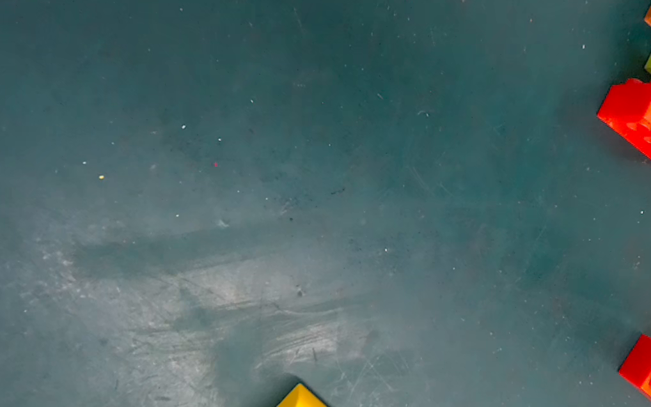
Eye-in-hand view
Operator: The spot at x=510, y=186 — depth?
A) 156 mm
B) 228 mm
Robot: B
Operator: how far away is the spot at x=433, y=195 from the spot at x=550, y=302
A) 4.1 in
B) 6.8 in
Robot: A
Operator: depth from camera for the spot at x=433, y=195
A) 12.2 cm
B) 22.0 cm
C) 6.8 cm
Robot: B
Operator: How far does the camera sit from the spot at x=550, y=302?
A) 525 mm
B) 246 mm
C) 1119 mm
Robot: B
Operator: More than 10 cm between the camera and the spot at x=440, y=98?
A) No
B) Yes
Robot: B
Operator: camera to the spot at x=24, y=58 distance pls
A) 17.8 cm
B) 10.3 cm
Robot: A
